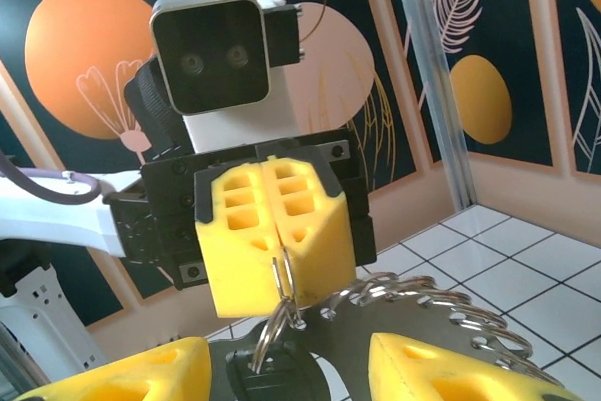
The left/right gap between the gripper fingers and the key @ <276, 391> measures 0.003 metres left.
The picture puts the key @ <276, 391> at a depth of 0.125 metres.
For the jaws to point directly at the key @ <276, 391>, the camera frame direction is down.
